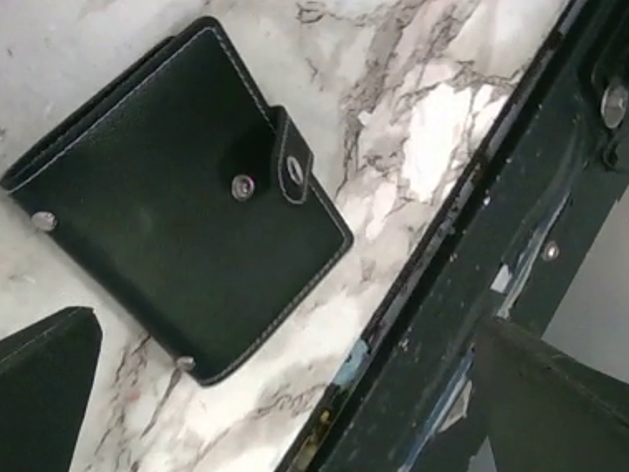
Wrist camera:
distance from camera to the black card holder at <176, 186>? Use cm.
20.5 cm.
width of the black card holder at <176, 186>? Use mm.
83 mm.
